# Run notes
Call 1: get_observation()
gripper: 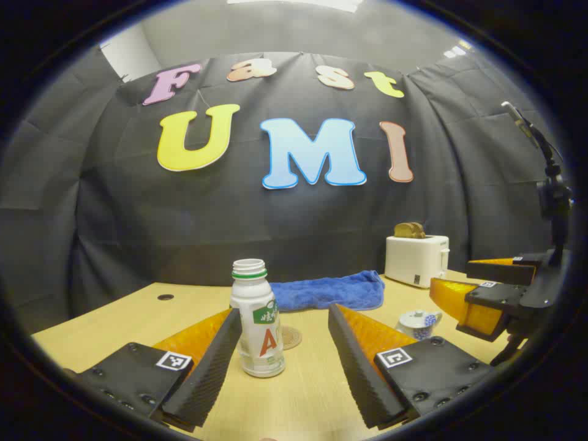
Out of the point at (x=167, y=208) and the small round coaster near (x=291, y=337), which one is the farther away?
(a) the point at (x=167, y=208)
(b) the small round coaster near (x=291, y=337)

a

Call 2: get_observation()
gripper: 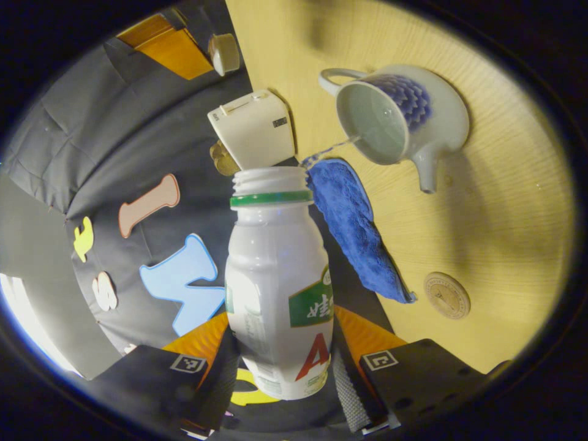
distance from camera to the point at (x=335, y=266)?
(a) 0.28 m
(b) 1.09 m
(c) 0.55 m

c

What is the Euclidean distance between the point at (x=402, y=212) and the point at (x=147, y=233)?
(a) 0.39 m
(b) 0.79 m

b

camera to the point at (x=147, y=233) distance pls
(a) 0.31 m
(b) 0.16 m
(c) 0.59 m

c

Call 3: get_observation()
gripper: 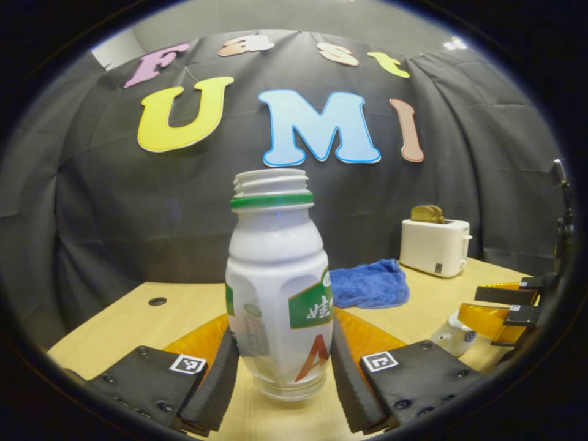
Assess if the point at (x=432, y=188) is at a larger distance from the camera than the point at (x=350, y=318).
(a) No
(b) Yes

b

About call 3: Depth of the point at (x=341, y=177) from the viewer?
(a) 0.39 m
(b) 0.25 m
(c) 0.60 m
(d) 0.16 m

c

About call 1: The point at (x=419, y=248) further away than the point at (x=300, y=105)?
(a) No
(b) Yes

a

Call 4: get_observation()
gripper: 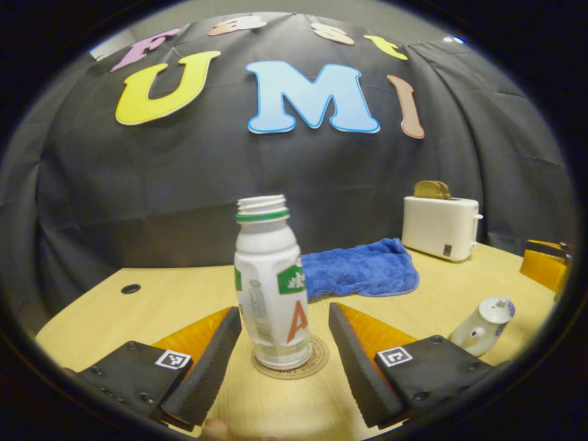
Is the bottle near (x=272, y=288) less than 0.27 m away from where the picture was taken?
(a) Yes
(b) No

a

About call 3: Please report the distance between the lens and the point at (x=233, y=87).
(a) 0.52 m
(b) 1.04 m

a

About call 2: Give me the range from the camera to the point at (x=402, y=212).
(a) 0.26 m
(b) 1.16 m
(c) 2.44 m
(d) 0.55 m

a

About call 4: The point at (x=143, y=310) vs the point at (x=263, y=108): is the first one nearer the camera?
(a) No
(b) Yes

b

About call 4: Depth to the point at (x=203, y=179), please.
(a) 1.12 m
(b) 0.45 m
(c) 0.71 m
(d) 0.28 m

b

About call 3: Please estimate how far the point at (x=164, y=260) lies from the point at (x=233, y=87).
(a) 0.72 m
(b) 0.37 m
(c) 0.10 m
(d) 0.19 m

a

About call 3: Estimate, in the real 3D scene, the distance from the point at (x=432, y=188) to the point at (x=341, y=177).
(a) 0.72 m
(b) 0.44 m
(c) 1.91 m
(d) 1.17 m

b

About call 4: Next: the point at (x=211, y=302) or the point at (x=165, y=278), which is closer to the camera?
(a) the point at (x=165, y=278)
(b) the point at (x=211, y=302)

b

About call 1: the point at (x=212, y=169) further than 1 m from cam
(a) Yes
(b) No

b

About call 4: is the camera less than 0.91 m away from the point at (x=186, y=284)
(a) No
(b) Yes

b

